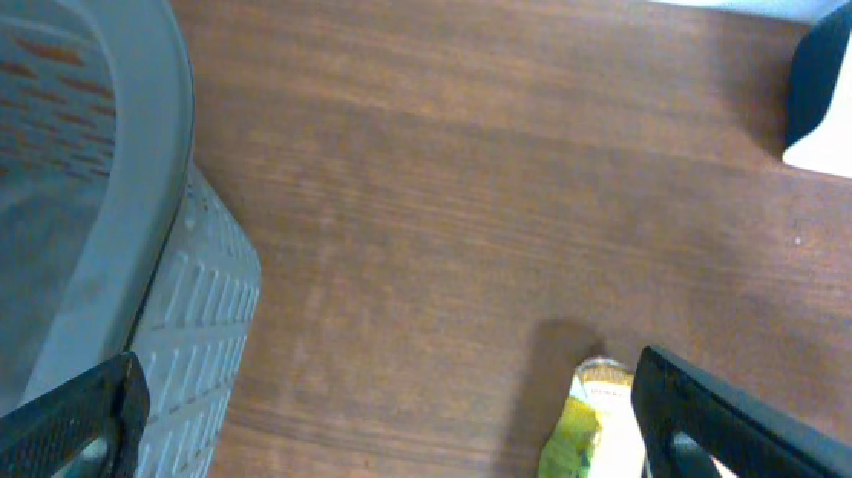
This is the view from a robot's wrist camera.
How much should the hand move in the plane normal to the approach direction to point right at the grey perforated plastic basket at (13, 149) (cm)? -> left 27.0 centimeters, down 4.7 centimeters
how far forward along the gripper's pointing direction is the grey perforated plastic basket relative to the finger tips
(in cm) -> 25.9 centimeters
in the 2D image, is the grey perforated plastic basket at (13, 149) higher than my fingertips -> yes
